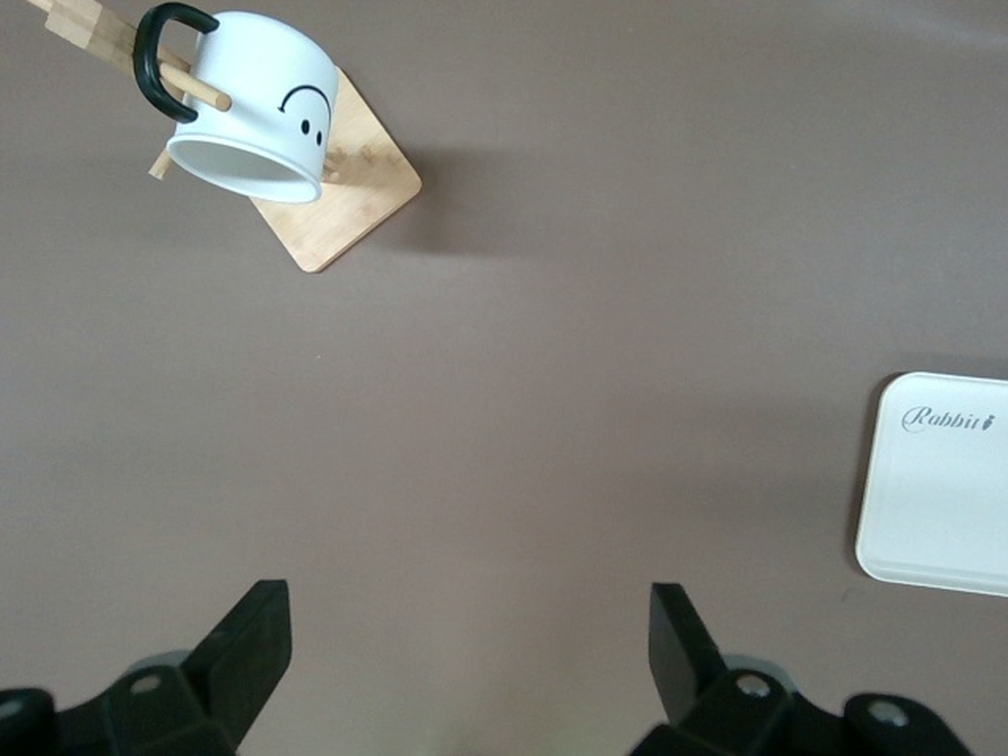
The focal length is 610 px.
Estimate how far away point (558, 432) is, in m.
0.658
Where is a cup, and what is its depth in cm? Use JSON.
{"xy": [260, 150], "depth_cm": 36.0}
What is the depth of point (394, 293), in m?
0.659
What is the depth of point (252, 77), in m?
0.354
